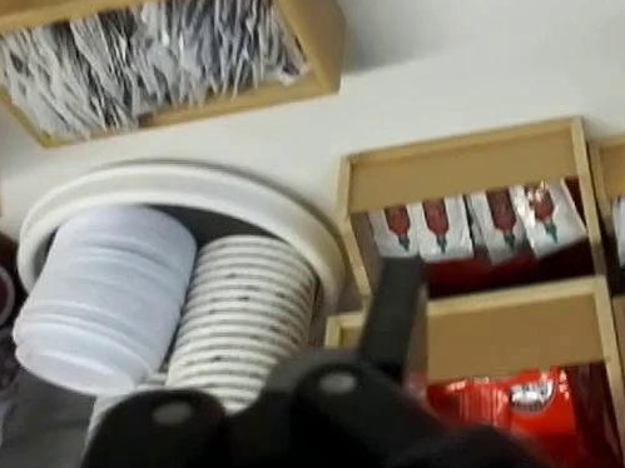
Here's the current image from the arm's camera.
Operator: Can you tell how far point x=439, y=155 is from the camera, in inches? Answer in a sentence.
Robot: The distance between the lens and point x=439, y=155 is 24.2 inches.
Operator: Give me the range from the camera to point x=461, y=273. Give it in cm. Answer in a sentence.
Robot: The depth of point x=461, y=273 is 64.8 centimetres.
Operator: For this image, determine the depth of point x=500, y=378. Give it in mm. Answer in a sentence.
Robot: Relative to the camera, point x=500, y=378 sits at a depth of 500 millimetres.
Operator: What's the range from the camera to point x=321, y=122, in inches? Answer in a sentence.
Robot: From the viewpoint of this photo, point x=321, y=122 is 24.2 inches away.
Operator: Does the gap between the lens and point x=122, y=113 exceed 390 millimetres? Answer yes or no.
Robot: Yes
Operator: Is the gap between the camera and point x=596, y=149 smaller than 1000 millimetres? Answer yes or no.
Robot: Yes
